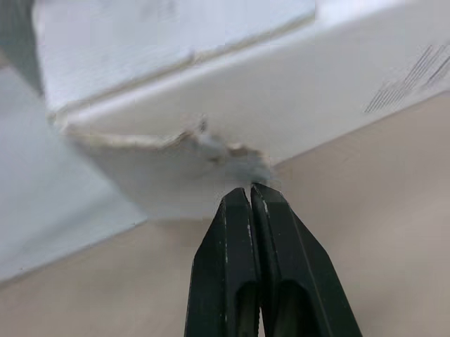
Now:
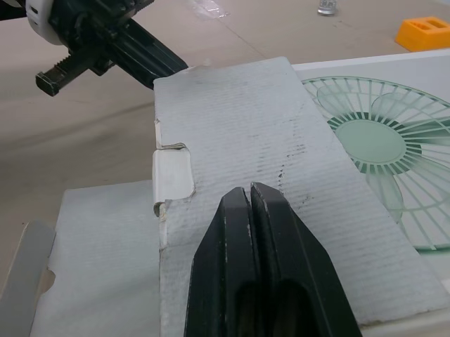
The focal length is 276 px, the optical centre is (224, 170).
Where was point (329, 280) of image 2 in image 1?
on the gripper
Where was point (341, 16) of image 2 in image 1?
out of view
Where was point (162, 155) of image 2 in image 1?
moved
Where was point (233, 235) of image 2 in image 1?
on the gripper
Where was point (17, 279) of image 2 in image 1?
out of view
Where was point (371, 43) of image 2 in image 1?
out of view
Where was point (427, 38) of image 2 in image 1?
out of view
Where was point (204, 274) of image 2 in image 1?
on the gripper
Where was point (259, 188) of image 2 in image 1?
on the gripper
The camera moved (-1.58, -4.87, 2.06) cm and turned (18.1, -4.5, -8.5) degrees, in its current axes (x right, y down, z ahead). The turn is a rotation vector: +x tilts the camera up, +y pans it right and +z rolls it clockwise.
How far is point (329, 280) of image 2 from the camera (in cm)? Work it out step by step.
Same point in image 1: it moves with the camera, so can't triangulate
Depth ≈ 6.0 cm
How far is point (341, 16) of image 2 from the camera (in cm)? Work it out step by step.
Same point in image 1: out of view, so can't triangulate
Depth ≈ 45.0 cm
